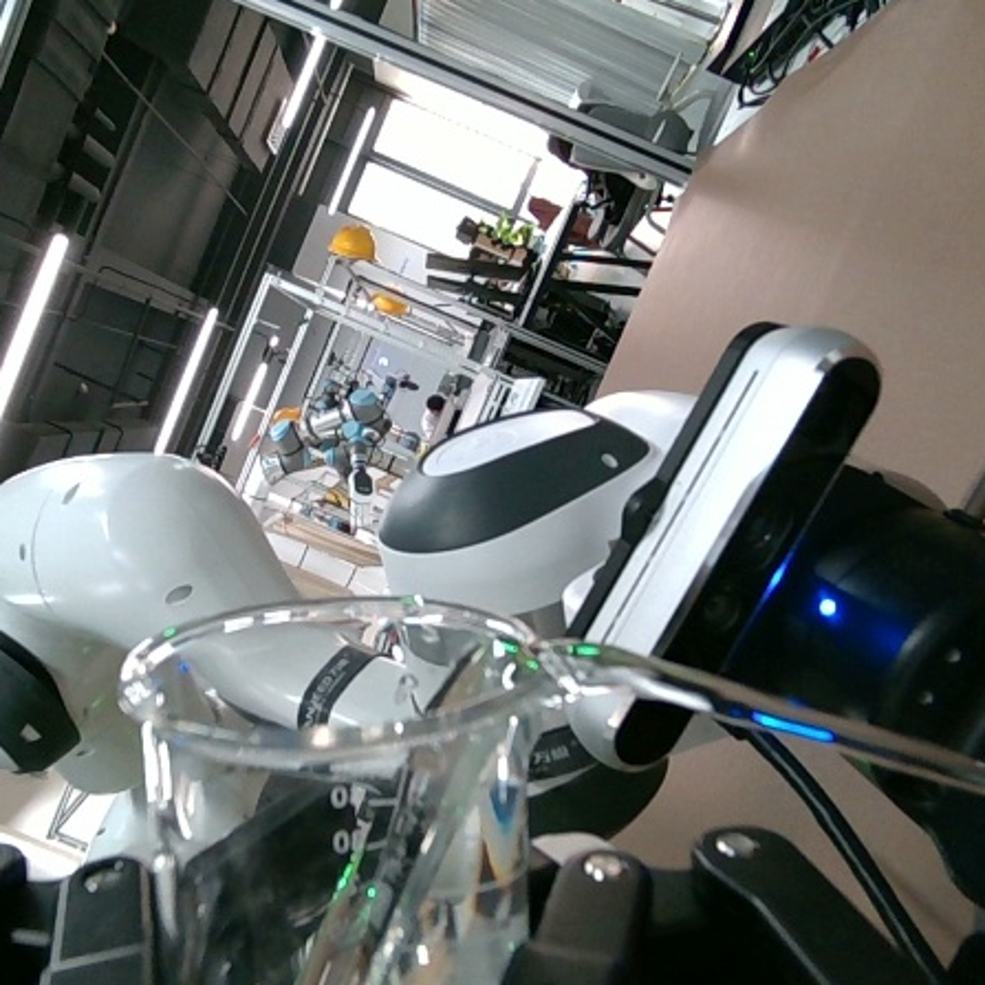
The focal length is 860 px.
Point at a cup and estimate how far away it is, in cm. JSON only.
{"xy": [336, 745], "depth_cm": 11.0}
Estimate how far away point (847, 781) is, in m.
0.430
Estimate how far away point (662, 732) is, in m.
0.203
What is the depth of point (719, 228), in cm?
109.9
